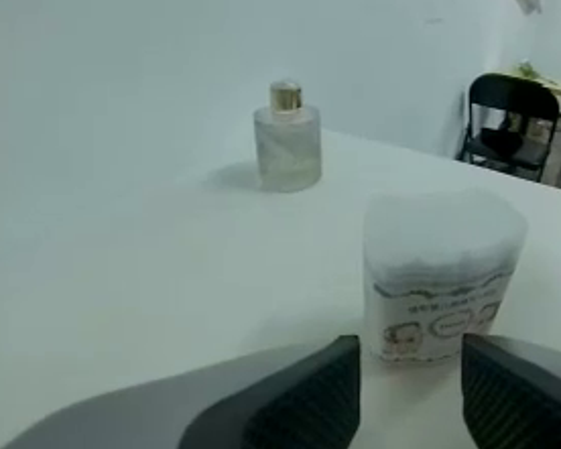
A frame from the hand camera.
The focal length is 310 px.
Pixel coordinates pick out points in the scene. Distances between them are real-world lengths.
Q: The spot at x=336, y=94 to the spot at x=165, y=198, how far?
A: 36 cm
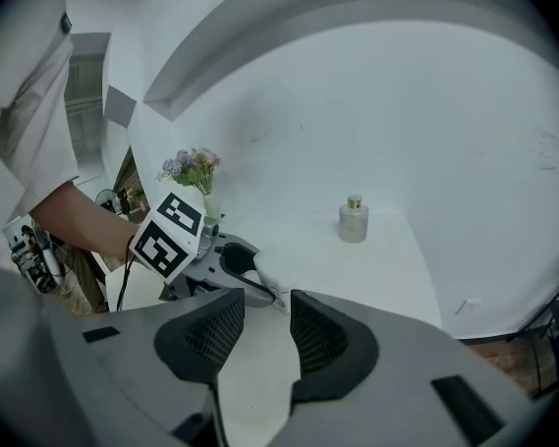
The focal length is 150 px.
Q: The spot at x=387, y=255 to the container located at x=273, y=265, how far?
A: 24 cm
